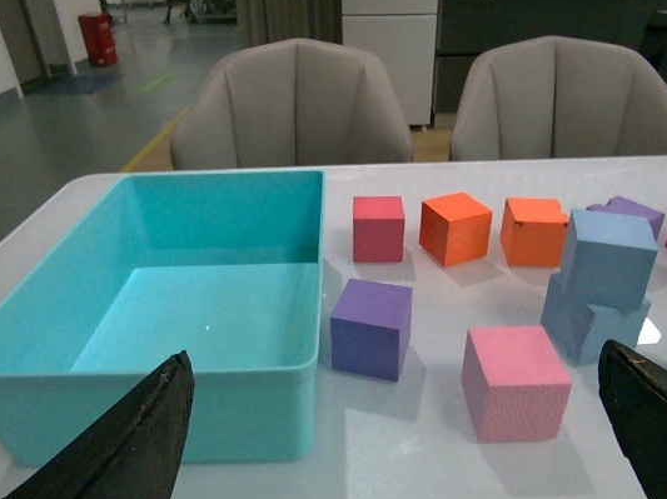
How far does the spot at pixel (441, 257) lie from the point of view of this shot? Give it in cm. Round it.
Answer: 58 cm
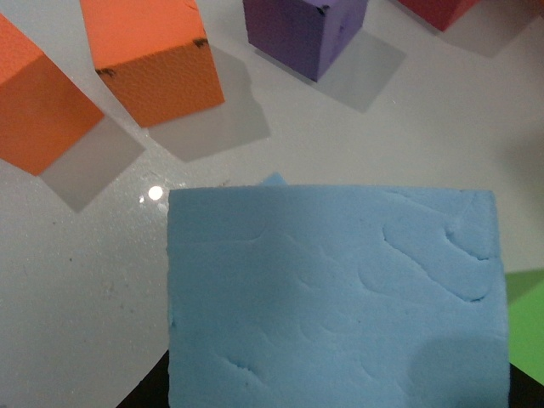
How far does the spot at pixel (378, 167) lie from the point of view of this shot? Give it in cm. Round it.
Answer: 22 cm
